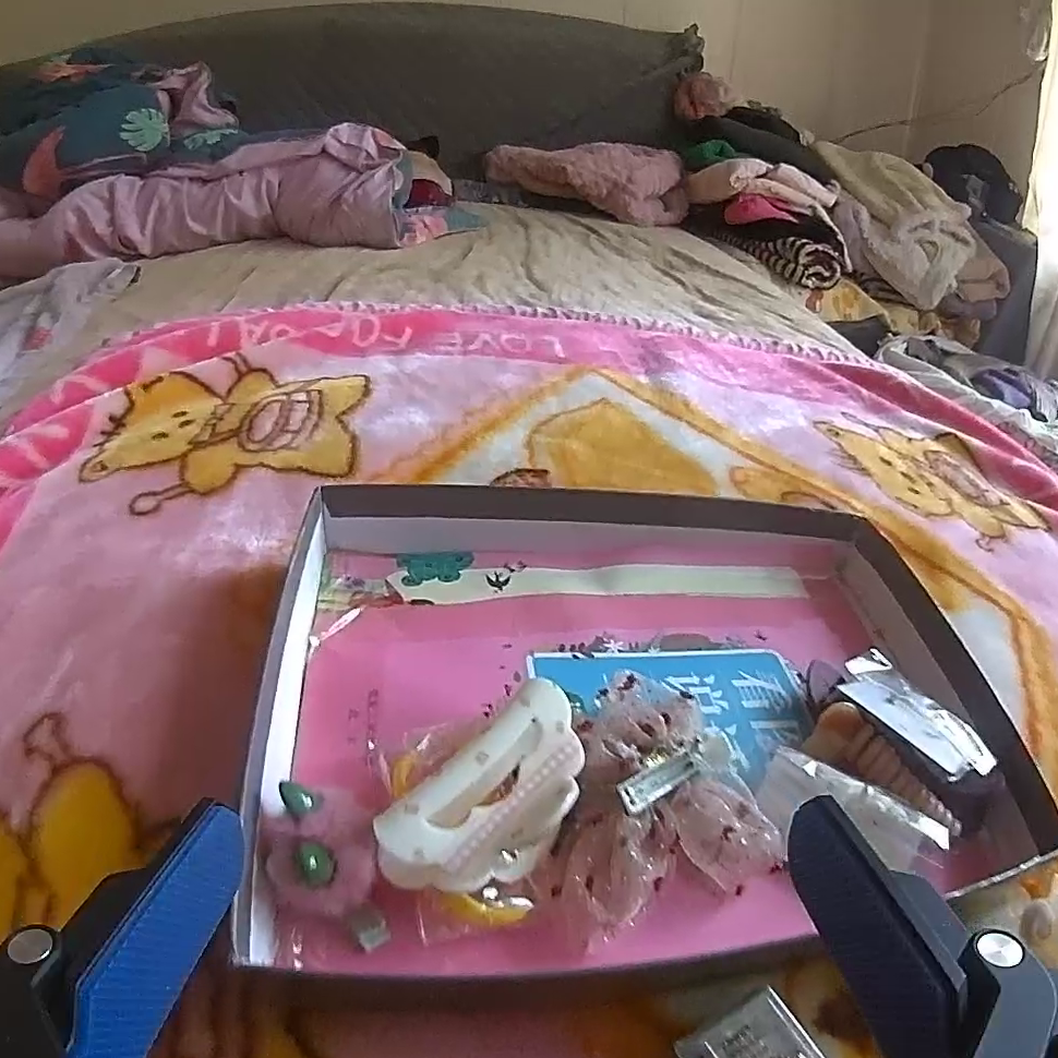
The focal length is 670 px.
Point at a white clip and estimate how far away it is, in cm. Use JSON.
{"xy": [448, 836], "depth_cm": 17.7}
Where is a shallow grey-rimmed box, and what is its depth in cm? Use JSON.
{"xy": [388, 520], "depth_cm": 32.1}
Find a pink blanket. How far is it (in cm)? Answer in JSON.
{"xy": [36, 678], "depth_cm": 24.3}
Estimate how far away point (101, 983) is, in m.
0.06
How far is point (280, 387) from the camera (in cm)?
47.3
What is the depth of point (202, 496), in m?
0.36
